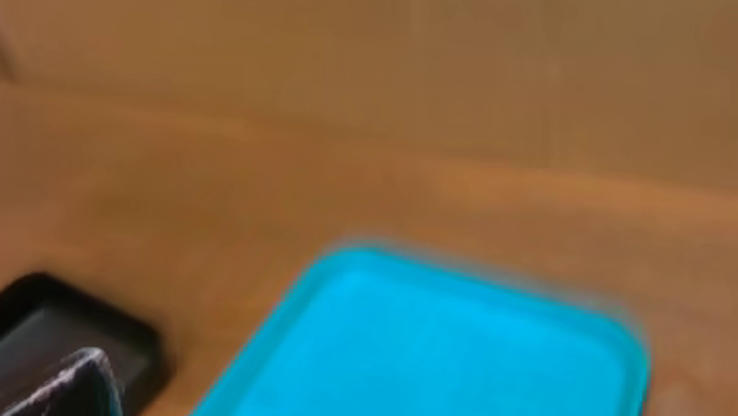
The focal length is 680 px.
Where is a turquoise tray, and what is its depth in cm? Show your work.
Location: (427, 394)
Edges: (219, 382), (645, 382)
Size in the image = 645 − 219 = 426 px
Physical size ≈ 32.4 cm
Depth = focal length × physical size / size in the image = 680 × 32.4 / 426 = 51.7 cm
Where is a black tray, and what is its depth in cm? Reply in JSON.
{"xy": [42, 319], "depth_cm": 60.4}
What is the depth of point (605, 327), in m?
0.530
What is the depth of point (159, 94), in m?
0.915
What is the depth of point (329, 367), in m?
0.538
